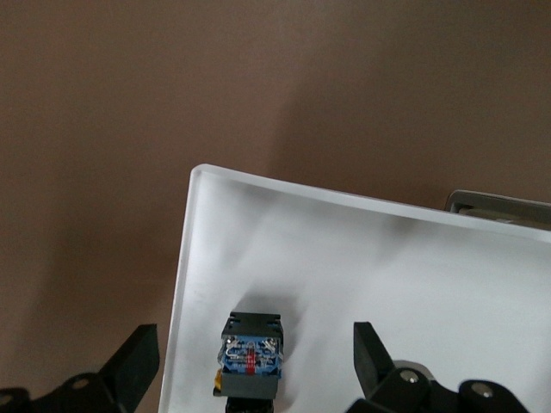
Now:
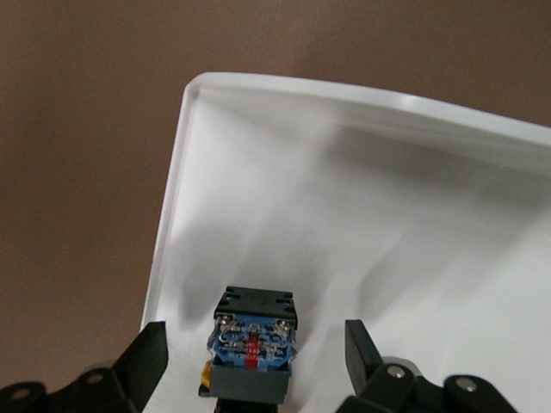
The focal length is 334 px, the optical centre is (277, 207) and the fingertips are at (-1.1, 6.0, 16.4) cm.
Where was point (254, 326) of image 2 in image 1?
[251, 343]
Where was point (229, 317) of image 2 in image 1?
[232, 338]
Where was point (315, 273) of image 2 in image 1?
[297, 300]
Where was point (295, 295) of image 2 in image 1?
[282, 317]
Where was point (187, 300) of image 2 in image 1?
[201, 326]
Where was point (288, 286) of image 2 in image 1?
[277, 310]
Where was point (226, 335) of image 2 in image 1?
[231, 351]
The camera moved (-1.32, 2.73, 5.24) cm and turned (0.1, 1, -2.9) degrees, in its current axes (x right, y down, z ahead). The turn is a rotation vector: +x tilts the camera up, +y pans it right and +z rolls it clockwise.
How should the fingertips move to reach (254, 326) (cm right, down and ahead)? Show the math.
In image 1: (251, 343)
Lens distortion: small
Without the rotation = (251, 343) rotated by (-0.1, -1, 2.9) degrees = (238, 342)
Shift in x = 238 − 254 = -16 px
Pixels from centre = 238 − 277 = -39 px
Depth = (focal length × move right − pixels from centre × move ahead) ÷ shift = (334 × (-1.32) − (-39) × 5.24) ÷ (-16) = (-440.88 − (-204.36)) ÷ (-16) = -236.52 ÷ (-16) = 14.8 cm
Right of the camera = (x − centre x) × depth ÷ focal length = (254 − 277) × 14.8 ÷ 334 = -1.0 cm
Down from the camera = (y − centre y) × depth ÷ focal length = (326 − 207) × 14.8 ÷ 334 = 5.3 cm
From the fingertips = (right, down, depth) − fingertips = (-1.0, 5.3, 14.8) − (-1.1, 6.0, 16.4) = (0.1, -0.7, -1.6) cm
Between the fingers? yes
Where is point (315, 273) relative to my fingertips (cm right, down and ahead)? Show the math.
In image 1: (297, 300)
Lens distortion: small
Without the rotation = (297, 300) rotated by (-0.1, -1, 2.9) degrees = (286, 301)
Shift in x = 286 − 315 = -29 px
Pixels from centre = 286 − 277 = 9 px
Depth = (focal length × move right − pixels from centre × move ahead) ÷ shift = (334 × (-1.32) − 9 × 5.24) ÷ (-29) = (-440.88 − 47.16) ÷ (-29) = -488.04 ÷ (-29) = 16.8 cm
Right of the camera = (x − centre x) × depth ÷ focal length = (315 − 277) × 16.8 ÷ 334 = 1.9 cm
Down from the camera = (y − centre y) × depth ÷ focal length = (273 − 207) × 16.8 ÷ 334 = 3.3 cm
From the fingertips = (right, down, depth) − fingertips = (1.9, 3.3, 16.8) − (-1.1, 6.0, 16.4) = (3.0, -2.7, 0.4) cm
Between the fingers? no
